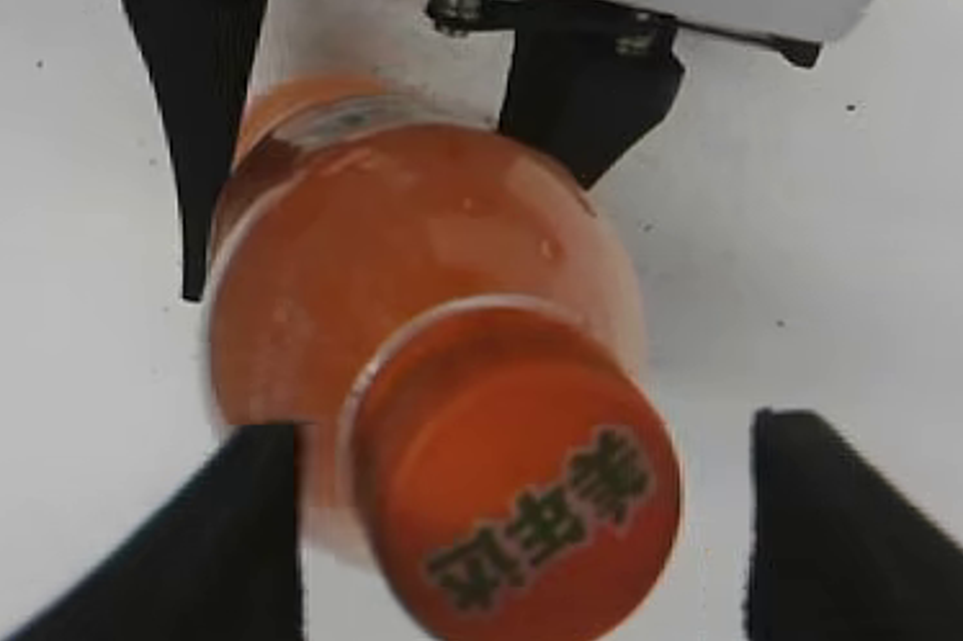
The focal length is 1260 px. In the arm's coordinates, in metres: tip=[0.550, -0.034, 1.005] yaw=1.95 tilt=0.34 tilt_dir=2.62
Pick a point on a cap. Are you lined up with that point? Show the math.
Cap: at (516, 508)
Spot straight below the gripper: (534, 518)
Offset right in the picture ≈ -0.004 m
Offset up in the picture ≈ 0.005 m
Picture right, in the arm's axes = (cos(yaw), sin(yaw)) = (cos(1.95), sin(1.95)) = (-0.370, 0.929)
Picture up, in the arm's axes = (-sin(yaw), cos(yaw)) = (-0.929, -0.370)
Move = offset right · picture right + offset up · picture up = -0.004 · (-0.370, 0.929) + 0.005 · (-0.929, -0.370) = (-0.003, -0.006) m
Target = tip + move = (0.550, -0.034) + (-0.003, -0.006) = (0.547, -0.040) m
Distance to move = √((-0.003)² + (-0.006)²) = 0.007 m
Lined up (within 0.02 m)? 0.007 < 0.02, so yes
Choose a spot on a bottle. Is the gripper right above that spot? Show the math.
Bottle: at (415, 263)
Spot straight below the gripper: (534, 518)
Offset right in the picture ≈ -0.006 m
Offset up in the picture ≈ 0.020 m
Picture right, in the arm's axes = (cos(yaw), sin(yaw)) = (cos(1.95), sin(1.95)) = (-0.370, 0.929)
Picture up, in the arm's axes = (-sin(yaw), cos(yaw)) = (-0.929, -0.370)
Move = offset right · picture right + offset up · picture up = -0.006 · (-0.370, 0.929) + 0.020 · (-0.929, -0.370) = (-0.016, -0.013) m
Target = tip + move = (0.550, -0.034) + (-0.016, -0.013) = (0.534, -0.047) m
Distance to move = √((-0.016)² + (-0.013)²) = 0.021 m
Lined up (within 0.02 m)? 0.021 ≥ 0.02, so no
